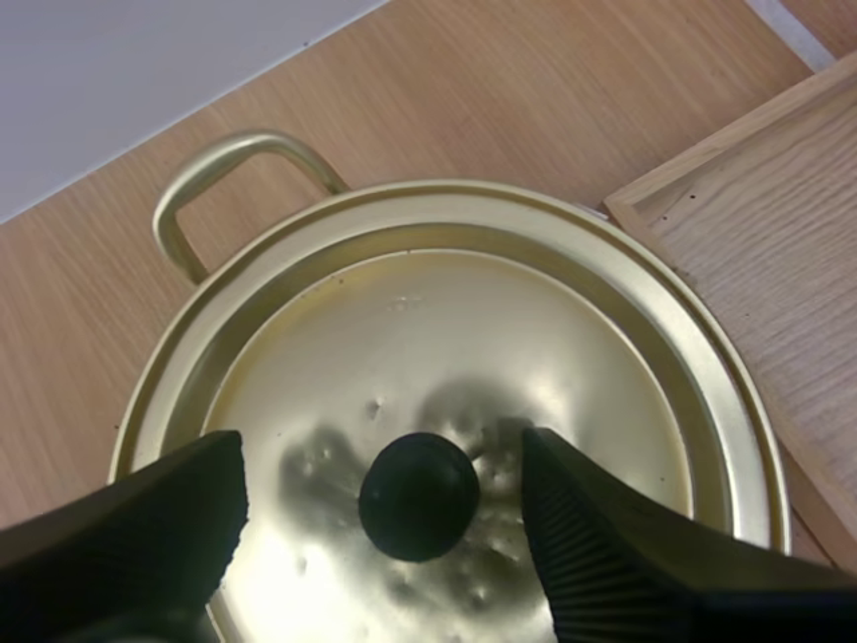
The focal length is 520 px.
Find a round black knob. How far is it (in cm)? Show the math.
Pixel: (417, 496)
Opposite edges: (368, 469), (467, 526)
Apparent size = √((467 - 368)² + (526 - 469)²) = 114 px
True size ≈ 2.6 cm
Depth = focal length × true size / apparent size = 520 × 2.6 / 114 = 11.9 cm
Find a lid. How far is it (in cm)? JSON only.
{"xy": [442, 350], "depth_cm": 14.5}
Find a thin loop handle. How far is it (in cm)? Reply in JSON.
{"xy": [228, 169], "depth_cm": 14.1}
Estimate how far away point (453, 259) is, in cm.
15.2
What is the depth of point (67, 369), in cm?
22.5
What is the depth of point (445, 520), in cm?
11.1
